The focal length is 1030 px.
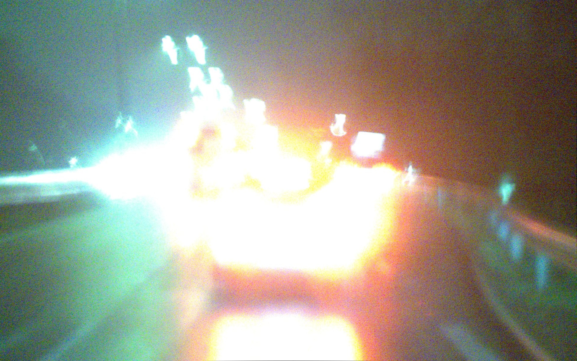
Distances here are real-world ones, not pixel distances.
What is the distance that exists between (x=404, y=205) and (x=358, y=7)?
22811mm

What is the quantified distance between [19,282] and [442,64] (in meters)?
41.0

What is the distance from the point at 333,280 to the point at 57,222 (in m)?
15.8

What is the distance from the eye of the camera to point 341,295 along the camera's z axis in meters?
11.5

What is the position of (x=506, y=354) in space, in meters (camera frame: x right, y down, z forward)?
(1.82, 1.46, 8.51)

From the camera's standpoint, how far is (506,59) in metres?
29.7

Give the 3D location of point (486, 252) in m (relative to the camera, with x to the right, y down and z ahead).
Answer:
(3.39, 1.27, 17.44)

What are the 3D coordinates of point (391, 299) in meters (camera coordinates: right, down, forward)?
(1.19, 1.38, 11.71)

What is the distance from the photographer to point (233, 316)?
34.0ft

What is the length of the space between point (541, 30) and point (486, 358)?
20818mm

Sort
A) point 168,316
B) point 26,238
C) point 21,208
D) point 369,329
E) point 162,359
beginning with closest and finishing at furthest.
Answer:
point 162,359
point 369,329
point 168,316
point 26,238
point 21,208

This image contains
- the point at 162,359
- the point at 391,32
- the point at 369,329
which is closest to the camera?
the point at 162,359

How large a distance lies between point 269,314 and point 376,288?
4.07 ft

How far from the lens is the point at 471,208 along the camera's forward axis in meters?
30.4

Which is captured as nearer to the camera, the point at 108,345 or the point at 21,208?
the point at 108,345

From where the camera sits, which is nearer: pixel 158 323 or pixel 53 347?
pixel 53 347

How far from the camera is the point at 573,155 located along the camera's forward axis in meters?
33.1

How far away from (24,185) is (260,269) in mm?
16039

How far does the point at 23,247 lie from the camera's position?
1858 centimetres

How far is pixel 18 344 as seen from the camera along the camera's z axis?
8637 millimetres

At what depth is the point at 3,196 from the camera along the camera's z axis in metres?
25.7

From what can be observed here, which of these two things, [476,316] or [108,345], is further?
[476,316]

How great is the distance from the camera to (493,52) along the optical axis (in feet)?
94.1
